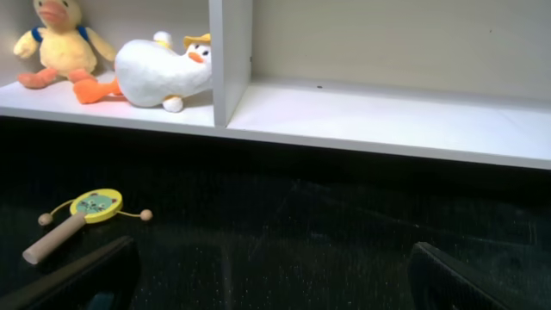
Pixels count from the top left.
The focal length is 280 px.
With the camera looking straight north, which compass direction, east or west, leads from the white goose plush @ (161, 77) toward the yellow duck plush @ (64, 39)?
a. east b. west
b

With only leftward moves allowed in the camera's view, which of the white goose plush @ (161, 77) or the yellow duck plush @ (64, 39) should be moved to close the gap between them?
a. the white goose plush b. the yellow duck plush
a

